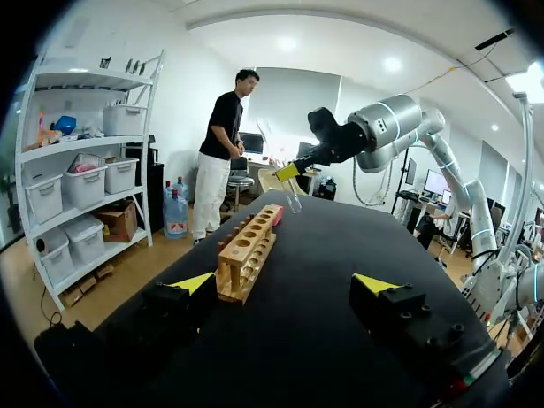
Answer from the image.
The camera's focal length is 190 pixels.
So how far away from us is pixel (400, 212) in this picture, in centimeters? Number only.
245.1
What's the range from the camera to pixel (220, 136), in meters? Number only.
1.283
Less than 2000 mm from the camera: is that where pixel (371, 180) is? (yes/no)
No.
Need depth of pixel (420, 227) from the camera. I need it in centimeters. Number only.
182.6
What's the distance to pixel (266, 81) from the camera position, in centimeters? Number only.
259.1
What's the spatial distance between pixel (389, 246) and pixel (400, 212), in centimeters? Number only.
255.4
